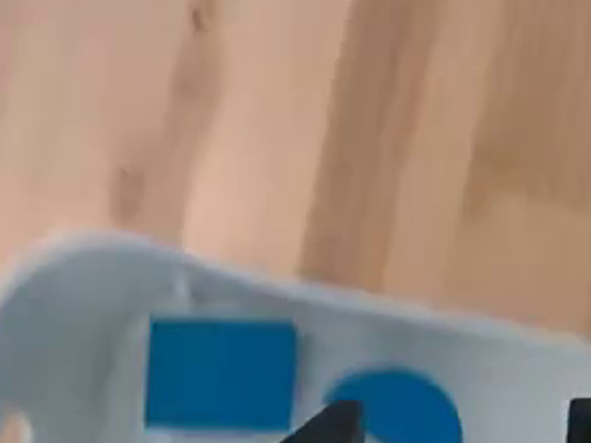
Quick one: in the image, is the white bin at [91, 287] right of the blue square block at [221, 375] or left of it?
left

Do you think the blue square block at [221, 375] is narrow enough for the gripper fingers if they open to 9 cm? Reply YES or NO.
YES.

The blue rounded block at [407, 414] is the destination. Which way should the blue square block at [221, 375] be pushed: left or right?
right

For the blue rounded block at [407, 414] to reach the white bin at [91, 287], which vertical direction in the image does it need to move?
up

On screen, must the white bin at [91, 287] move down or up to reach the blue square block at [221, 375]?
down

